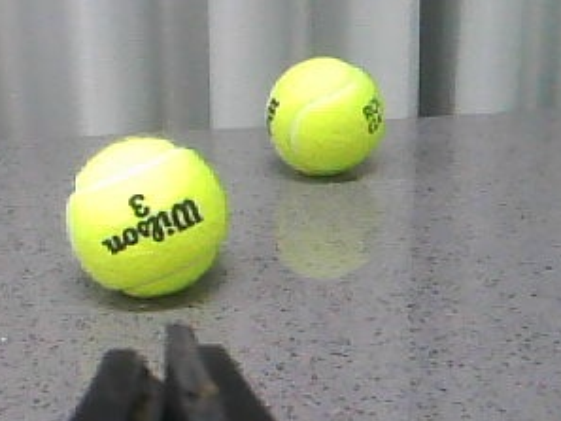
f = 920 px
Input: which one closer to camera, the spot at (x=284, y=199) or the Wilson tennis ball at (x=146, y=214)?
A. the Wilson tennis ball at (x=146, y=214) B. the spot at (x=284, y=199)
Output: A.
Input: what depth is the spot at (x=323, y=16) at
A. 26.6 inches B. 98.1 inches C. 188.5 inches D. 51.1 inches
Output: A.
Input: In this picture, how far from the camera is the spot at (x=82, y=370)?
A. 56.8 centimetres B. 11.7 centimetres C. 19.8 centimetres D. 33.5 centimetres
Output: D.
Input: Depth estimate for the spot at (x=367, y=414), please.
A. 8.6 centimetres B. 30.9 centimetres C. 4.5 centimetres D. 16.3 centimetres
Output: B.
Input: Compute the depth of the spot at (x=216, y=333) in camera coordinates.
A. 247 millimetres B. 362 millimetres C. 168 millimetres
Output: B.
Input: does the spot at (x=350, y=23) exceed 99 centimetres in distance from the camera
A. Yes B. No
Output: B.
